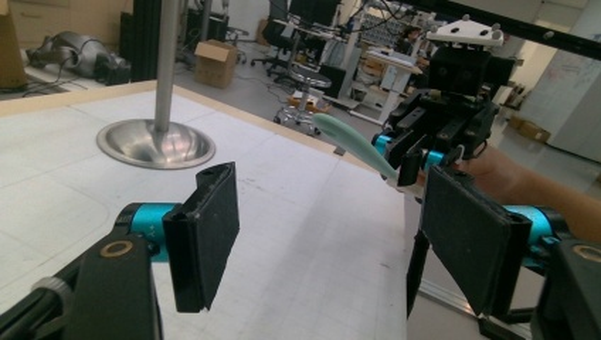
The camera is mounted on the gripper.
Question: Estimate how far the spot at [141, 34] lies from the point at [355, 142] in the physical scene.
Answer: About 141.8 cm.

Question: How much distance separates the camera from the spot at [399, 261]?
Answer: About 34.1 cm.

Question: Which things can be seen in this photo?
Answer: In view are black gripper jaws with teal parts, a white table, a metal pole with a round base, a pale green object, a person's arm, a stool and a cardboard box.

Question: Now find how far the spot at [318, 191] is from the spot at [156, 29].
Answer: About 121.3 cm.

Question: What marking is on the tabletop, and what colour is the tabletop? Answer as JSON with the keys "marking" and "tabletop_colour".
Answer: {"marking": "faint lines", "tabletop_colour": "white"}

Question: How far back from the lens is the point at [355, 142]?
Answer: About 13.5 cm.

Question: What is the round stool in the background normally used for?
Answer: It is normally used for sitting on.

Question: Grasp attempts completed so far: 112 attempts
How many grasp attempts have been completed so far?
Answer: So far, 112 grasp attempts have been completed.

